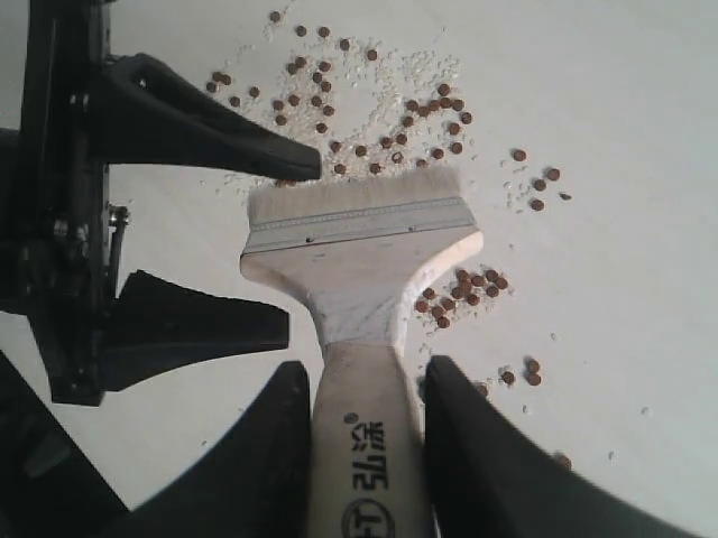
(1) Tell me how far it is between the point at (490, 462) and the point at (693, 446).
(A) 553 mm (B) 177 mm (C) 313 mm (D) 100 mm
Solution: C
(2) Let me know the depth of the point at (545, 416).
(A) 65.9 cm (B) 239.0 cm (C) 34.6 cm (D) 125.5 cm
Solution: C
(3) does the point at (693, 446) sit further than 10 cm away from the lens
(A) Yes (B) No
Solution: A
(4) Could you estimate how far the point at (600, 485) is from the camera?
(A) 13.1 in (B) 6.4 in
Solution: A
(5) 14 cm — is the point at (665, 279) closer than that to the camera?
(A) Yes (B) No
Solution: B
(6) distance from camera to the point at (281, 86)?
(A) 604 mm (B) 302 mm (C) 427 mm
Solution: C
